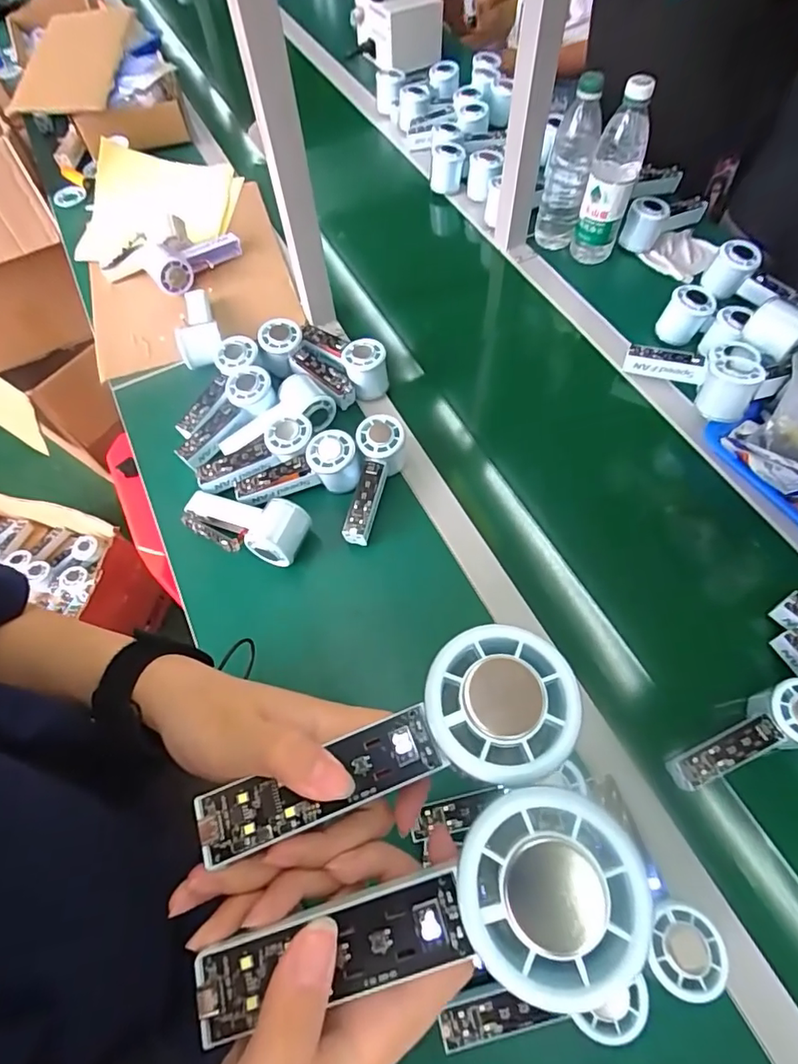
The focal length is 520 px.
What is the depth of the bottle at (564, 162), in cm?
76.0
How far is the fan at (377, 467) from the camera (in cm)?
61.9
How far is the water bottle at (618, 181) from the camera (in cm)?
73.7
